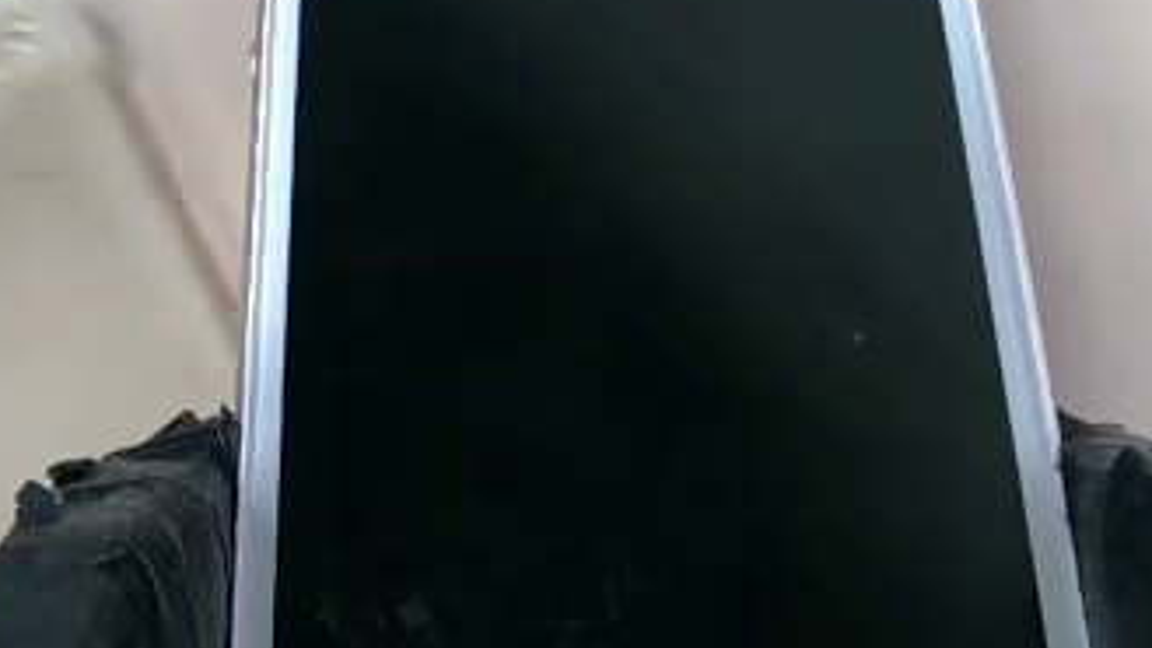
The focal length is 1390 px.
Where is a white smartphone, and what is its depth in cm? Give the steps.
Pixel: (653, 425)
Opposite edges: (241, 434), (1054, 419)
Apparent size = sqrt((1054 - 241)^2 + (434 - 419)^2) = 813 px
Actual size: about 5.5 cm
Distance from the camera = focal length * actual size / apparent size = 1390 * 5.5 / 813 = 9.4 cm
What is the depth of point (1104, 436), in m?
0.094
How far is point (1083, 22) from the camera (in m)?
0.137
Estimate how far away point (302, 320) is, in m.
0.099
